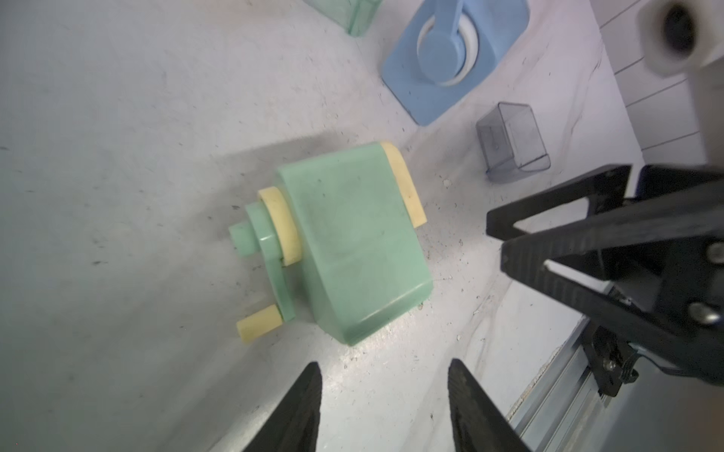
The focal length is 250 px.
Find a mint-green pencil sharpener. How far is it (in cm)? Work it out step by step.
Position in the image: (352, 242)
Edges: (320, 156), (338, 341)
Apparent span = √((338 − 320)² + (341 − 156)²) = 186 px
True span ≈ 7.2 cm
Distance from the camera = focal length × true span ÷ apparent span = 250 × 7.2 ÷ 186 = 9.7 cm
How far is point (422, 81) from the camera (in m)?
0.17
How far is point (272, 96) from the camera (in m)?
0.15
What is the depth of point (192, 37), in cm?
13.3
